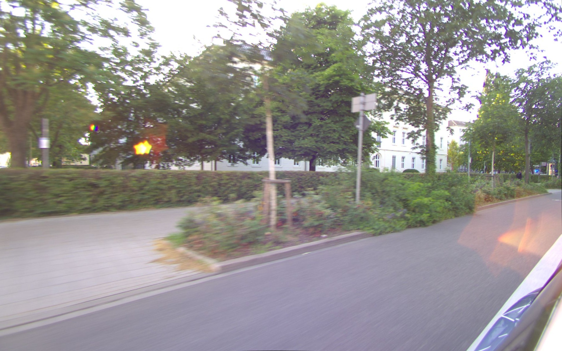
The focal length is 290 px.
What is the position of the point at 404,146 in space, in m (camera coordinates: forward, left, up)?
(48.40, -21.19, 4.16)

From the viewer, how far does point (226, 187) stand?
11761 millimetres

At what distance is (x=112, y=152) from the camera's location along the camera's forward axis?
17078mm

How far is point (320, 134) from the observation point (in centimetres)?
1726

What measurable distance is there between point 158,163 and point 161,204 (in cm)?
899

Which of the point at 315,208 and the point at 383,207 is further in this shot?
the point at 383,207

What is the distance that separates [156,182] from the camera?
9859mm

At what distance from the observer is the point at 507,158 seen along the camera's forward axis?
4513 cm

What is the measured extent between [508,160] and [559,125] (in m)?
26.8

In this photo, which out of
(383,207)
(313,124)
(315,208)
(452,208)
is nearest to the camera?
(315,208)

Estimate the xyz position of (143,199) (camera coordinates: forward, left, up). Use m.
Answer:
(9.69, 4.45, -0.86)

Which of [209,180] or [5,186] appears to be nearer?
[5,186]

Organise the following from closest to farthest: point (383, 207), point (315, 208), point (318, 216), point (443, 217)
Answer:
point (315, 208) < point (318, 216) < point (383, 207) < point (443, 217)

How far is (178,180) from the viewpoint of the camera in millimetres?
10374

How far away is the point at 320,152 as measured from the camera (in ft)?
56.2

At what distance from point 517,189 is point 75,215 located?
22384mm

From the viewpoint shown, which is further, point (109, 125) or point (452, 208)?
point (109, 125)

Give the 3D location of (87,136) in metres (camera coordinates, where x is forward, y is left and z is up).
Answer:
(19.21, 12.55, 2.27)

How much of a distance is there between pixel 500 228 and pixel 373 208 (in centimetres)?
344

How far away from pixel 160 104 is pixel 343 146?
34.0 ft

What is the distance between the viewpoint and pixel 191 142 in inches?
673

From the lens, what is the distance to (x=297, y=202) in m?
7.15

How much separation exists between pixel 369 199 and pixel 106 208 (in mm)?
8099
